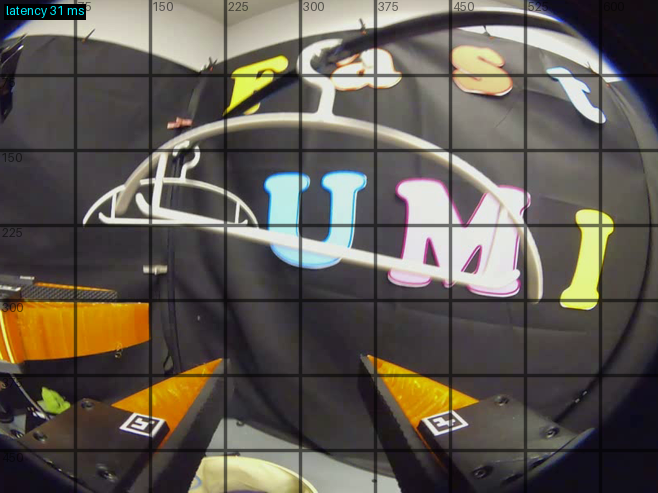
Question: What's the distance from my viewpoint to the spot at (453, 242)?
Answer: 23.0 inches, roughly.

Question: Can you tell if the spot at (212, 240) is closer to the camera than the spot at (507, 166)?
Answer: No

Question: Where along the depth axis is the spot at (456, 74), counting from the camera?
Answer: I'd say 21.2 inches.

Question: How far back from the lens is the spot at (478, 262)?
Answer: About 21.9 inches.

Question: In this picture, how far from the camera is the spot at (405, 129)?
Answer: 24.1 inches.

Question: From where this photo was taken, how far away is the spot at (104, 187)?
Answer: Close to 29.3 inches.

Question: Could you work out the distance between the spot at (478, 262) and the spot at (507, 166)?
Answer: It's about 11.2 inches.

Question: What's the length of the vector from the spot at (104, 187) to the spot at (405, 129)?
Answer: Approximately 44.6 inches.

